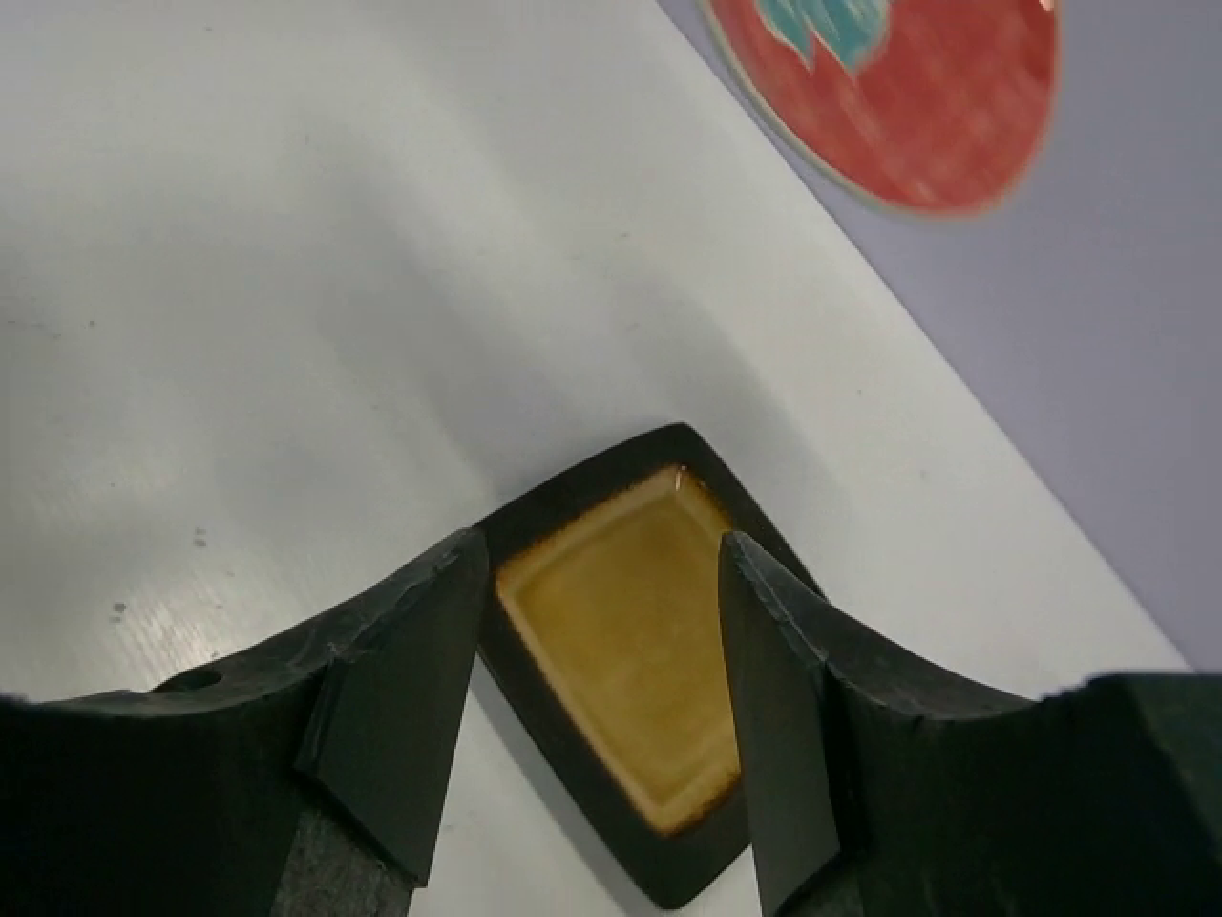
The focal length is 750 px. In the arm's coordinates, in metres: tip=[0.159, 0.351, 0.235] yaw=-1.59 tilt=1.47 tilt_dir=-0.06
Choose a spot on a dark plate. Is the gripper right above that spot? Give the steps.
Dark plate: at (673, 868)
Going straight down, the gripper lands at: (385, 759)
Offset right in the image ≈ 0.127 m
Offset up in the image ≈ -0.036 m
Image right, in the arm's axes = (cos(yaw), sin(yaw)) = (cos(-1.59), sin(-1.59)) = (-0.019, -1.000)
Image up, in the arm's axes = (-sin(yaw), cos(yaw)) = (1.000, -0.019)
Move = offset right * image right + offset up * image up = 0.127 * (-0.019, -1.000) + (-0.036) * (1.000, -0.019) = (-0.038, -0.126) m
New position = tip + move = (0.159, 0.351) + (-0.038, -0.126) = (0.121, 0.225) m
Length of the move = sqrt((-0.038)^2 + (-0.126)^2) = 0.132 m
Lined up (within 0.02 m)? 0.132 >= 0.02, so no
